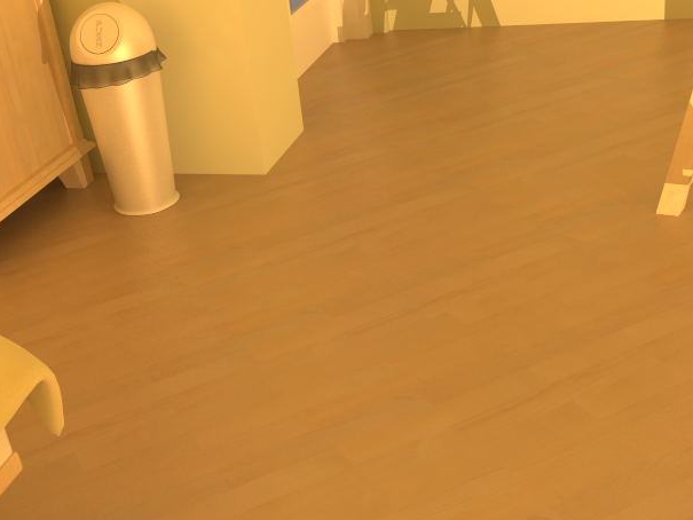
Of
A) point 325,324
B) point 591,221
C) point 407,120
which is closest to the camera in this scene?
point 325,324

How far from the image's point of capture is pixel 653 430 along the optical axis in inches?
66.5

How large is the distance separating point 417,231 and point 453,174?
34cm

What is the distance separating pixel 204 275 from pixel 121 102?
20.8 inches

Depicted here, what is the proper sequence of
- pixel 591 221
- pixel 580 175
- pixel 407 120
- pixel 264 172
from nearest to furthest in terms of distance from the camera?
pixel 591 221 < pixel 580 175 < pixel 264 172 < pixel 407 120

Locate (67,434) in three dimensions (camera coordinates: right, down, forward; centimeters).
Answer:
(-52, 32, 184)

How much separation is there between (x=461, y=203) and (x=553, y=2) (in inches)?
61.6

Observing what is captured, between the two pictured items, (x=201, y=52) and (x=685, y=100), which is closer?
(x=201, y=52)

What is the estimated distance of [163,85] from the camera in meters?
2.82

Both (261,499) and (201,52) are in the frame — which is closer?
(261,499)

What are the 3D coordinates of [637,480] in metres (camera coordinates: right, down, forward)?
(0.45, 0.34, 1.58)

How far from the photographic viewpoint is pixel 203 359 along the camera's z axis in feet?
6.65

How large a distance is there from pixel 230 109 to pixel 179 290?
0.69 metres

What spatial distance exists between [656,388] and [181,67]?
1.59 meters

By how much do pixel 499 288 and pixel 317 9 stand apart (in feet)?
6.38

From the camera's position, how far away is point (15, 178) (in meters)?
2.64

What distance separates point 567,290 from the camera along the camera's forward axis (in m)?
2.12

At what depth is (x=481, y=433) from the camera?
172 centimetres

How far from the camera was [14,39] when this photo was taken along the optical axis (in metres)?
2.62

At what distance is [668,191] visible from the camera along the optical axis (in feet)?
7.75

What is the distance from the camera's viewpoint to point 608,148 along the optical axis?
109 inches

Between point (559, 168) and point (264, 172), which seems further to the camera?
point (264, 172)

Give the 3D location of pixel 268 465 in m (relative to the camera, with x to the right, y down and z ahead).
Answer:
(-0.13, 0.35, 1.70)
